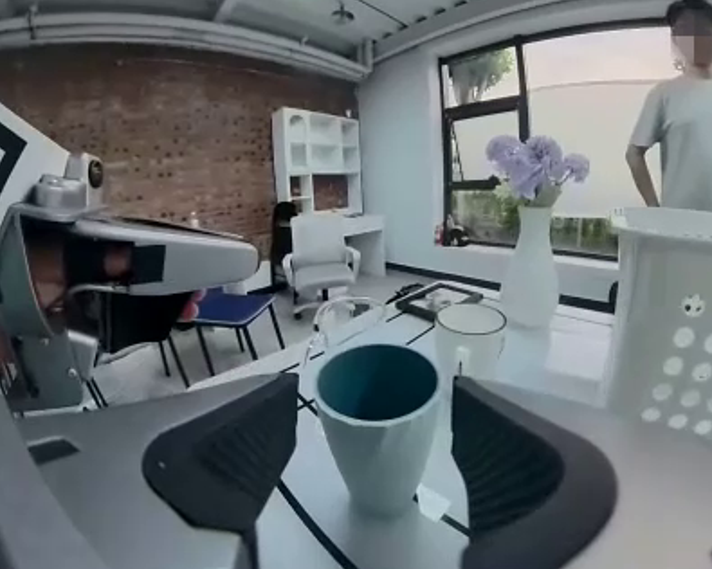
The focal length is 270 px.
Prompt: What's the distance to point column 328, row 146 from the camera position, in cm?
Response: 283.0 centimetres

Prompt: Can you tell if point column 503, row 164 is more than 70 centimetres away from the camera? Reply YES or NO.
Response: NO

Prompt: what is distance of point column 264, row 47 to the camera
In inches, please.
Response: 77.3 inches

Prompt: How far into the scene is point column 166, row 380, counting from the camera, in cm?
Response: 157.7 centimetres

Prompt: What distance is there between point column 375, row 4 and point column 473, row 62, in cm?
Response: 122.1 centimetres

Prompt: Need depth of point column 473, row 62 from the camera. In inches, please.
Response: 87.2 inches

